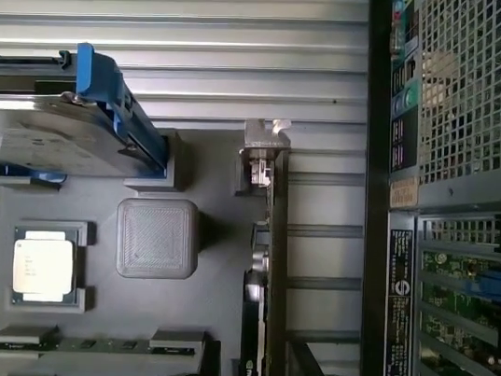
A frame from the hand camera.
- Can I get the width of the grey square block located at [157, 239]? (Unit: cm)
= 2.9
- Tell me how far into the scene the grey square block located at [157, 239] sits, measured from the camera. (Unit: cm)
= 12.9
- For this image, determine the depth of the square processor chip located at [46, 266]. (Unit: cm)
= 25.3
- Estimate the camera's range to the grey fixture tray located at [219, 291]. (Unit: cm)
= 26.6
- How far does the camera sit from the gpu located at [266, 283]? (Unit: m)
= 0.196
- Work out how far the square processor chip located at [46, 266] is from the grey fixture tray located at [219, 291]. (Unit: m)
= 0.122
